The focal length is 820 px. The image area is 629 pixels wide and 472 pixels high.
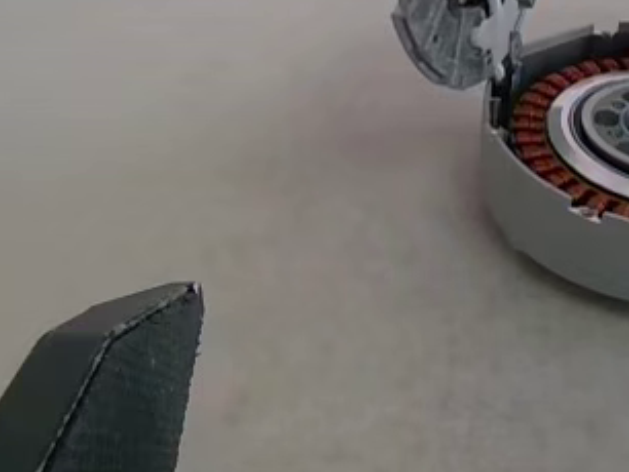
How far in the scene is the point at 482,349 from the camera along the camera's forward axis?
0.189 meters

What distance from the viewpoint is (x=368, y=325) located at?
0.642 ft

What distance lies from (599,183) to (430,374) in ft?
0.203

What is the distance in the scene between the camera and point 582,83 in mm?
223

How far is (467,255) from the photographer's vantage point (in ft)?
0.687

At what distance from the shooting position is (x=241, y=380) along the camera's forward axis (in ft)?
0.612

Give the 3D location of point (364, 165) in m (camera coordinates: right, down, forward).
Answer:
(0.015, -0.020, 0.236)

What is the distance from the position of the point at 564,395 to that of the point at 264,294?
0.076 meters

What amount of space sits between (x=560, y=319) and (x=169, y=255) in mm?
100

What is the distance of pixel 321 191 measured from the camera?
22.9 centimetres

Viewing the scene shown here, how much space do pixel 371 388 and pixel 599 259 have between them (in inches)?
2.44

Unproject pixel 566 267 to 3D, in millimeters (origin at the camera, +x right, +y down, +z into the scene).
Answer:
(62, 8, 196)

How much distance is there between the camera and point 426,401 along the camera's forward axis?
0.589ft

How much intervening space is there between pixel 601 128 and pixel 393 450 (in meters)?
0.102

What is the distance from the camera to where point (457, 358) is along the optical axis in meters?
0.187

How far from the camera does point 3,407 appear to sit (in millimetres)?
70

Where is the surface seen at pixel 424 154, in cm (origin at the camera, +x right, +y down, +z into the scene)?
(3.2, -2.4, 23.8)
